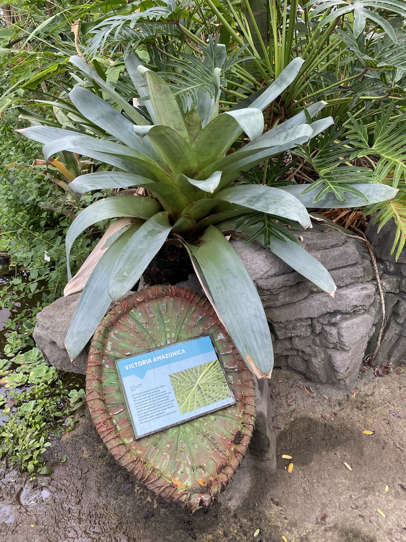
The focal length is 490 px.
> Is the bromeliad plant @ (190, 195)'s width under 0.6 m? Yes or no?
no
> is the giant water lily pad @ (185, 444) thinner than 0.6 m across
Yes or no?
yes
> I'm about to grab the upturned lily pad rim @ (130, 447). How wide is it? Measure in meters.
Close to 0.42 m.
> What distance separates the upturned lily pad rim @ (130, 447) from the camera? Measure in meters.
Maybe 1.22 m.
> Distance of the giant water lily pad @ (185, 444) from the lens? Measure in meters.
About 1.24 m.
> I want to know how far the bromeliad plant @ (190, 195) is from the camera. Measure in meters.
Looks like 1.43 m.
